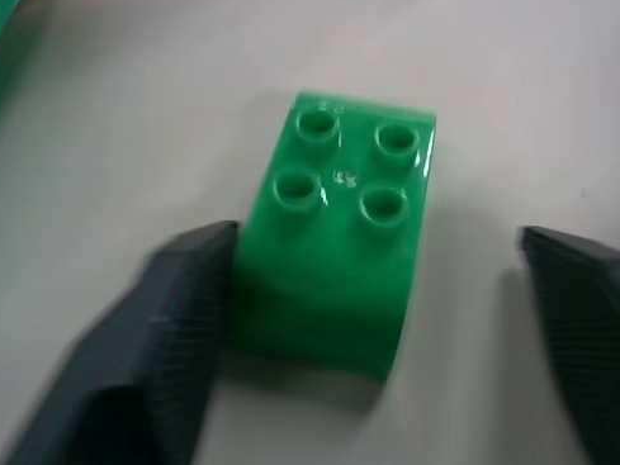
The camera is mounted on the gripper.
<question>Depth reading at the green block seen at (340, 221)? Write numbers in words.</question>
<answer>Nine centimetres</answer>
<question>Depth reading at pixel (285, 412)? Write numbers in words.</question>
<answer>Nine centimetres</answer>
<question>Depth reading at pixel (367, 269)? Write numbers in words.</question>
<answer>Eight centimetres</answer>
